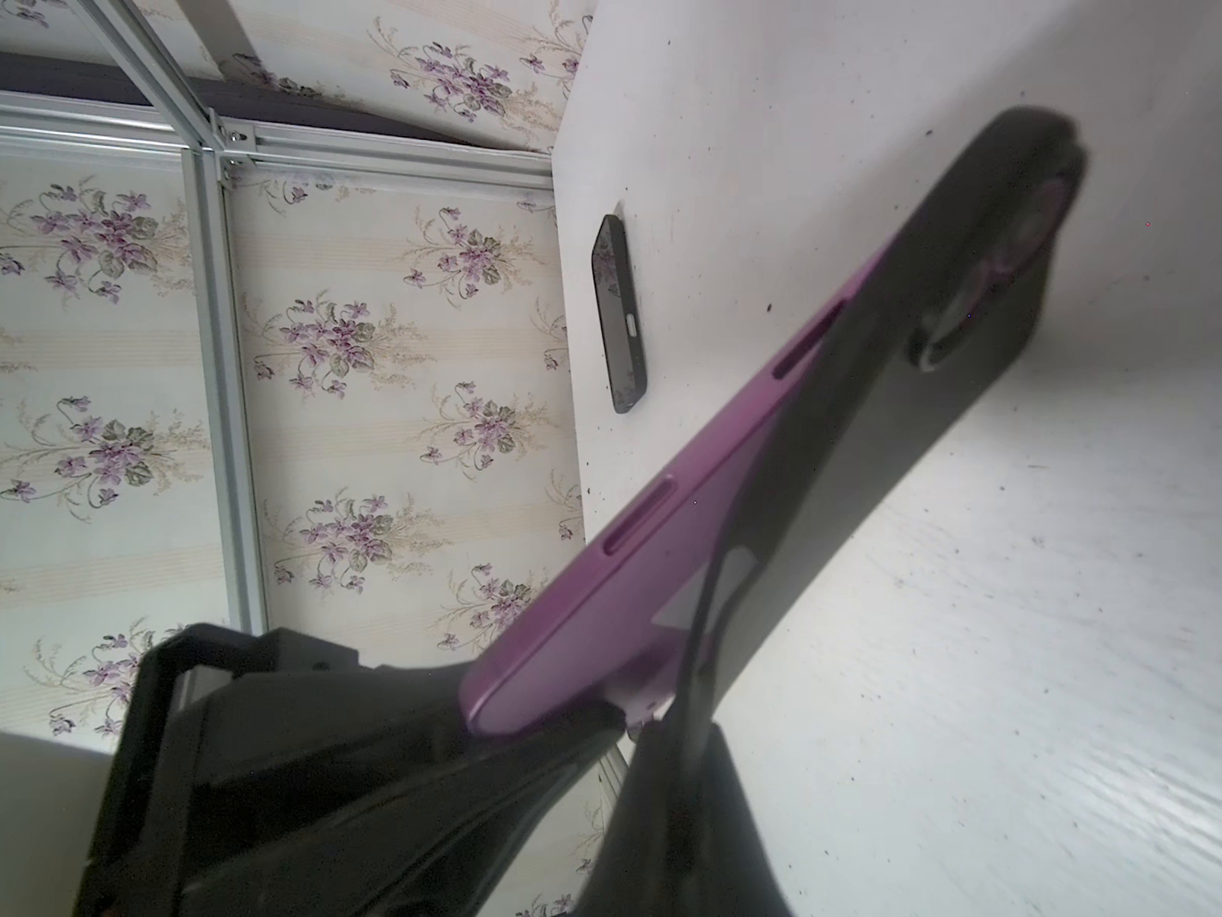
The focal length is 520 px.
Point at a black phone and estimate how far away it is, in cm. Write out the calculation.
Position in the image: (612, 256)
Opposite edges: (603, 218), (632, 406)
Size in the image = √((632 − 603)² + (406 − 218)²) = 190 px
Actual size ≈ 15.8 cm
Distance from the camera = focal length × actual size ÷ size in the image = 520 × 15.8 ÷ 190 = 43.2 cm
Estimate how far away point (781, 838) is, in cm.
27.9
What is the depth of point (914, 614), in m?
0.181
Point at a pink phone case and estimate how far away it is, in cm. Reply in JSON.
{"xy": [596, 641], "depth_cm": 9.8}
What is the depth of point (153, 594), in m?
0.574
